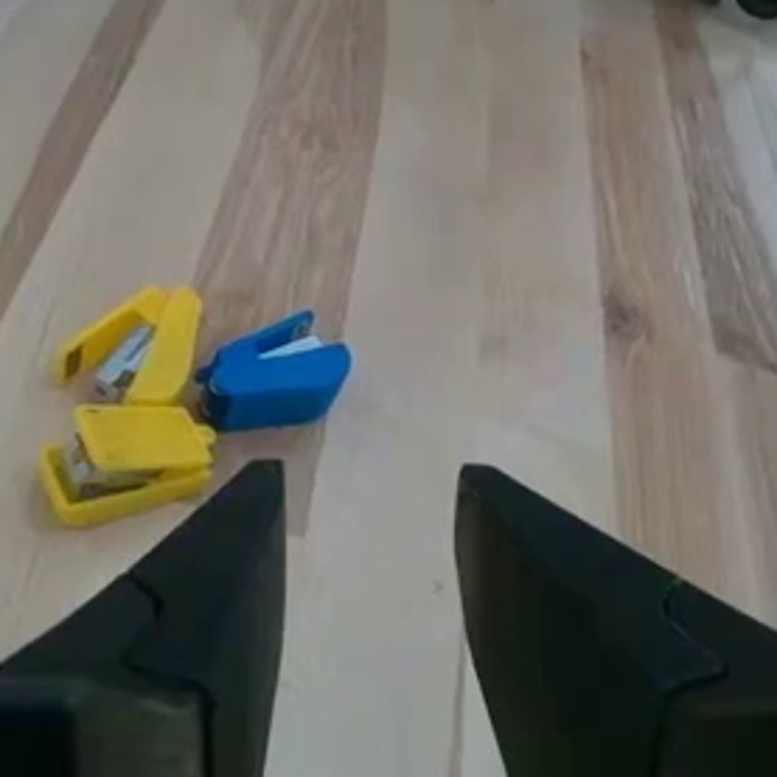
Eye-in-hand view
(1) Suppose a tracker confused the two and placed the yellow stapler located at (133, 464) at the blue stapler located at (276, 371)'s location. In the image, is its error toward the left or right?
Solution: right
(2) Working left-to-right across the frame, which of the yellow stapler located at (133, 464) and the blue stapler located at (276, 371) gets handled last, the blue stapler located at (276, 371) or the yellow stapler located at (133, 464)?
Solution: the blue stapler
